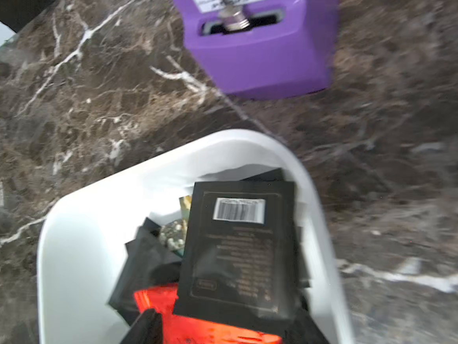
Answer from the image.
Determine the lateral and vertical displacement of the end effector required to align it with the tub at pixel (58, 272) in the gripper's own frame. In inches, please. left 5.7 in and down 3.8 in
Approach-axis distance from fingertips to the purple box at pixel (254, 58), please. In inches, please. approximately 4.6 in
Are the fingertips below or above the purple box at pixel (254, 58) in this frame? below
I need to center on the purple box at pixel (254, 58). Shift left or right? right
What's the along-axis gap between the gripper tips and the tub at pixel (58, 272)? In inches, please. approximately 4.3 in
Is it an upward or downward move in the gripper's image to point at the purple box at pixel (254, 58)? up
